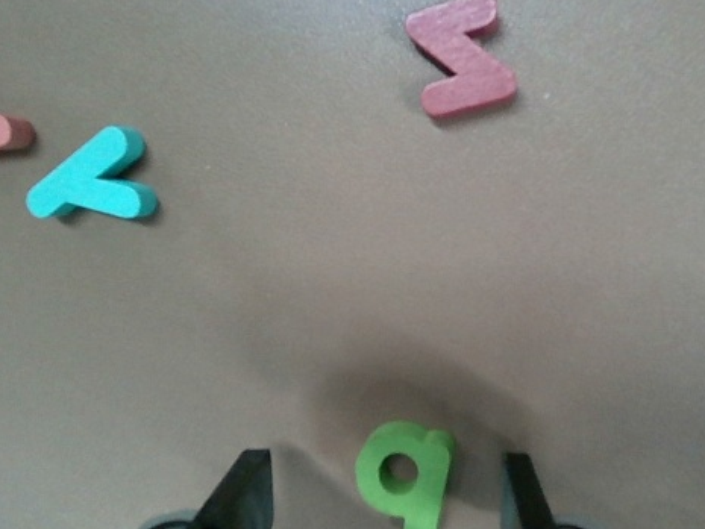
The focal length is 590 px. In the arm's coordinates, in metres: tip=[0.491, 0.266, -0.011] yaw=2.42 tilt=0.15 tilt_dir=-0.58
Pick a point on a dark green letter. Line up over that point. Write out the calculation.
Dark green letter: pixel (405, 476)
Going straight down, the gripper lands at: (389, 481)
Offset right in the image ≈ 0.005 m
Offset up in the image ≈ 0.003 m
Image right, in the arm's axes = (cos(yaw), sin(yaw)) = (cos(2.42), sin(2.42)) = (-0.751, 0.661)
Image up, in the arm's axes = (-sin(yaw), cos(yaw)) = (-0.661, -0.751)
Move = offset right · image right + offset up · image up = 0.005 · (-0.751, 0.661) + 0.003 · (-0.661, -0.751) = (-0.006, 0.001) m
Target = tip + move = (0.491, 0.266) + (-0.006, 0.001) = (0.485, 0.267) m
Distance to move = √((-0.006)² + 0.001²) = 0.006 m
Lined up before moving (within 0.02 m)? 0.006 < 0.02, so yes
